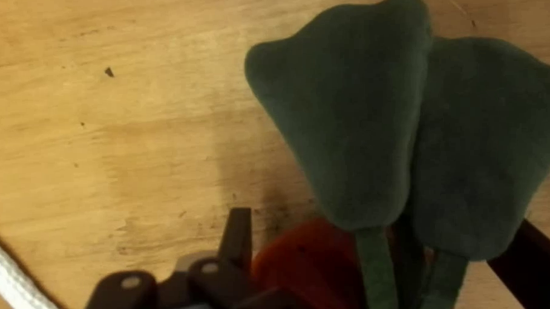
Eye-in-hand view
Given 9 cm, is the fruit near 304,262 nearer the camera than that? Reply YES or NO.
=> NO
